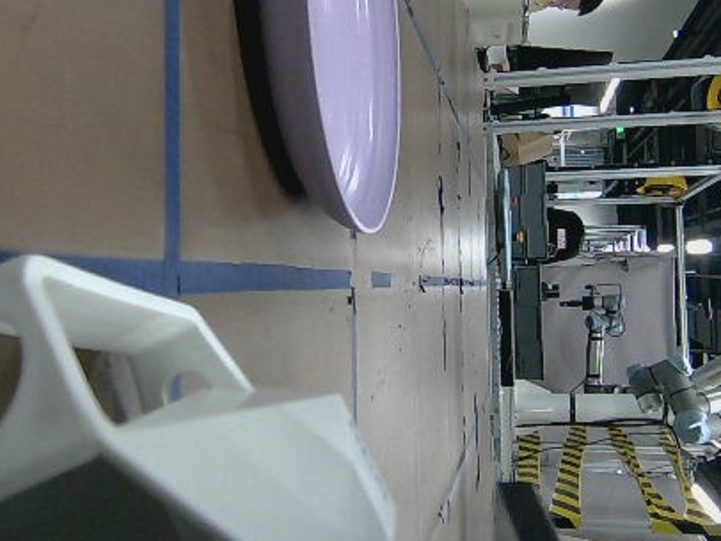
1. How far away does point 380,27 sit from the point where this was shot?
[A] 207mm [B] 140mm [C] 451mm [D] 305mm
C
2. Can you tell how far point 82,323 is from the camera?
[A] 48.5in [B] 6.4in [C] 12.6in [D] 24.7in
B
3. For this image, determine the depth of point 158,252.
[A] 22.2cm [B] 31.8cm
A
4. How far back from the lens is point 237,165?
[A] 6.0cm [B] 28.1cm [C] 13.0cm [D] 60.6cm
B
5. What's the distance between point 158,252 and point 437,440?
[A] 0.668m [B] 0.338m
A
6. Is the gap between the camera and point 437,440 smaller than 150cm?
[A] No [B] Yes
B
